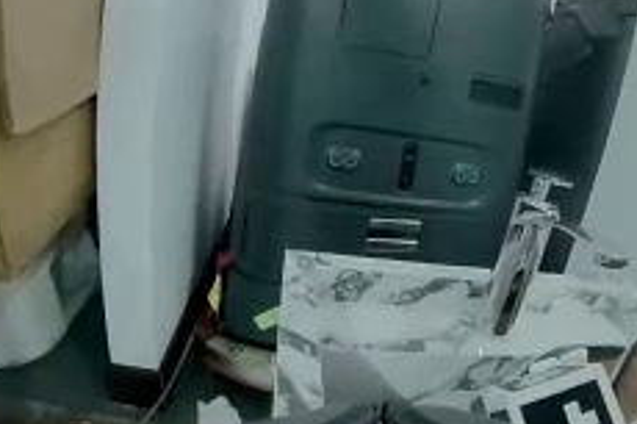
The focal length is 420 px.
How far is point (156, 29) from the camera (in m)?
0.55
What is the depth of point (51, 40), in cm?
42.0
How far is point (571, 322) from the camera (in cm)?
48.7
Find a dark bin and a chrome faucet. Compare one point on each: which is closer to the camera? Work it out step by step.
Dark bin: pixel (408, 78), depth ≈ 71.9 cm
Chrome faucet: pixel (524, 253), depth ≈ 40.2 cm
Compare the depths: 40.2 < 71.9
Closer: chrome faucet
